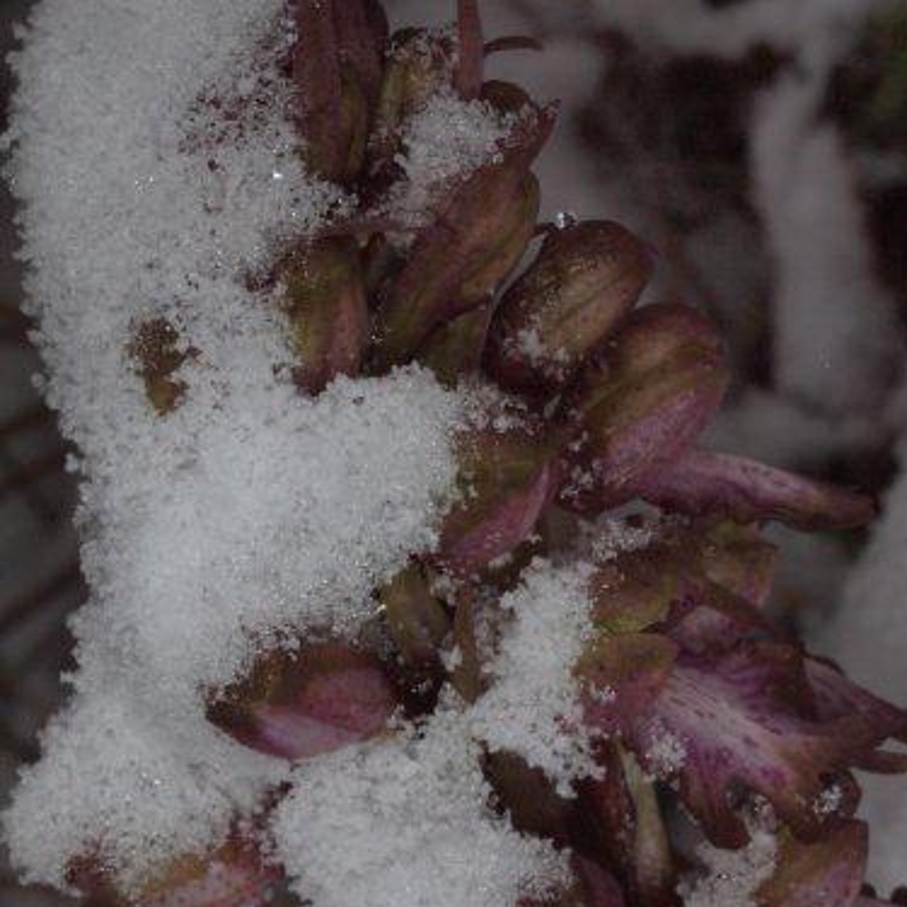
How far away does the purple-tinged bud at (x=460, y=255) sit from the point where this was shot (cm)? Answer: roughly 20.1cm
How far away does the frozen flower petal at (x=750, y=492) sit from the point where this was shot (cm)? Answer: roughly 22.8cm
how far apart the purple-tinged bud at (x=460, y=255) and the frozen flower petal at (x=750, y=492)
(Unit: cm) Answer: roughly 4.0cm
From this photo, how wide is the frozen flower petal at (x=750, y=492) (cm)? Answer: roughly 0.5cm
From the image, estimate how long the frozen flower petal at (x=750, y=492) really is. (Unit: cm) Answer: roughly 2.0cm
